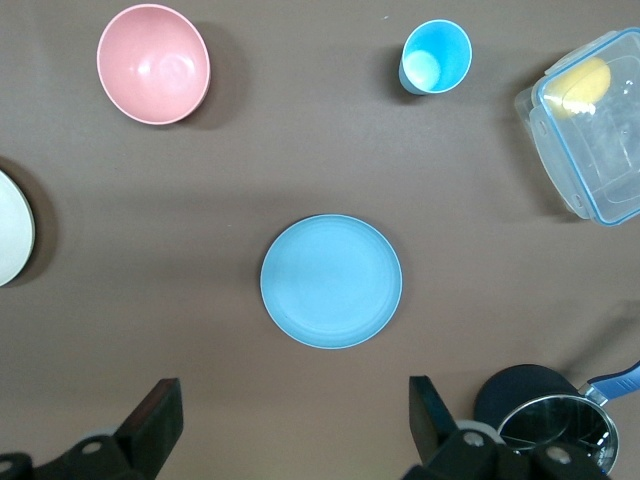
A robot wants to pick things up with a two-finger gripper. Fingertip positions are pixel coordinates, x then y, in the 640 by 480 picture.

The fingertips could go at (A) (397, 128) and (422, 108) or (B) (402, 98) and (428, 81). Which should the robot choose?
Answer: B

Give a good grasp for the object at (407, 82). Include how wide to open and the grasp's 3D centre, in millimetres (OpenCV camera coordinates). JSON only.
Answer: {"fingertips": [[399, 90], [415, 76]], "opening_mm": 26, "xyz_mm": [107, -200, 488]}

